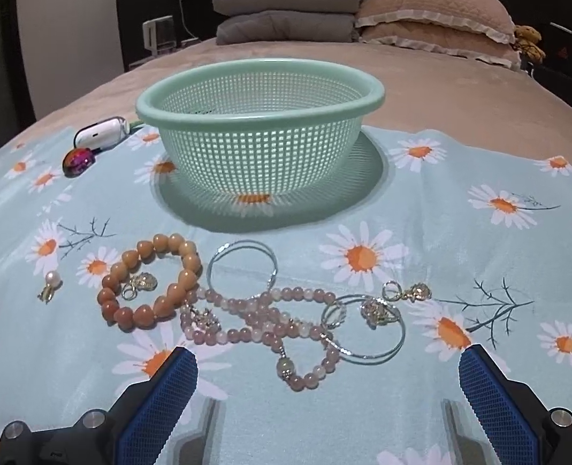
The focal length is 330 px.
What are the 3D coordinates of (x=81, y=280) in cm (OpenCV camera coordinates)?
(-14.3, 3.0, 19.5)

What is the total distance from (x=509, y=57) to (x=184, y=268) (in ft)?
4.603

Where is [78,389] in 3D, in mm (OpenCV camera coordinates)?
(-112, 78, 134)

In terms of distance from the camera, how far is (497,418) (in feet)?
0.224

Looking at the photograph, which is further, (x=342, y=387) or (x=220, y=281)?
(x=220, y=281)

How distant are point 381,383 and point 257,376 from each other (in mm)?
58

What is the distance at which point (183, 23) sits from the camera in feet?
5.440

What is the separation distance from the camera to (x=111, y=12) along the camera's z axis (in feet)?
5.555

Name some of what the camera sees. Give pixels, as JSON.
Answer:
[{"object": "orange bead bracelet", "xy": [150, 282]}, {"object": "mint-green mesh basket", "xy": [262, 100]}, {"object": "pink bead bracelet", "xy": [267, 325]}]

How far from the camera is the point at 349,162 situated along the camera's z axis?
29.3cm

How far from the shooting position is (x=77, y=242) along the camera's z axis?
23.1 cm

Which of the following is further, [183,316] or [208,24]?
[208,24]

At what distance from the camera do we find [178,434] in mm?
119

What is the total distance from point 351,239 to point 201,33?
1.992 meters

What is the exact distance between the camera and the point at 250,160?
0.707 ft

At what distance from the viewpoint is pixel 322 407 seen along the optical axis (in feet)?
0.419

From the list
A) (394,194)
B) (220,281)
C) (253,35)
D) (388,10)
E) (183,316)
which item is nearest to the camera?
(183,316)

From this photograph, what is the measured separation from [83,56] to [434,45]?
204.2 centimetres
